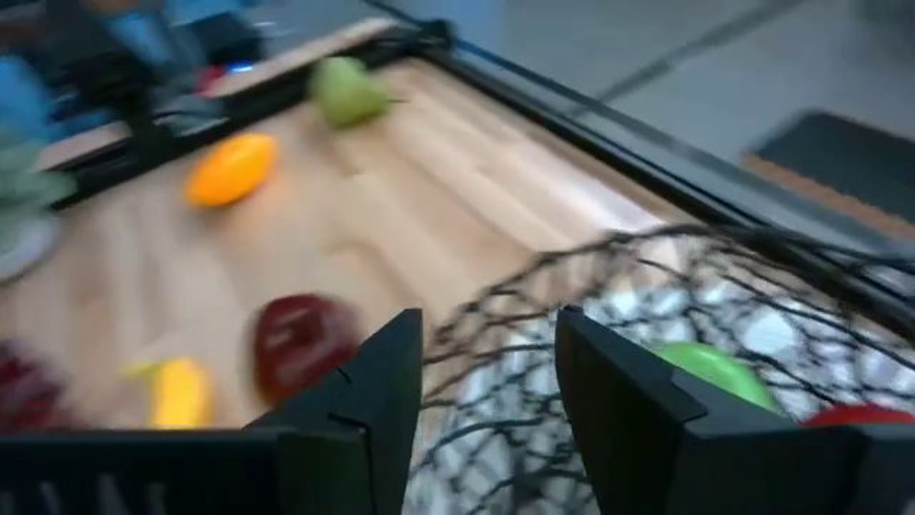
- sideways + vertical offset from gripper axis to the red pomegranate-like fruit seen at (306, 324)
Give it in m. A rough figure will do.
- Left by 0.10 m, then down by 0.08 m
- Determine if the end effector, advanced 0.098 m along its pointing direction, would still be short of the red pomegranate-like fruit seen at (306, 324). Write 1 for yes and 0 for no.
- 1
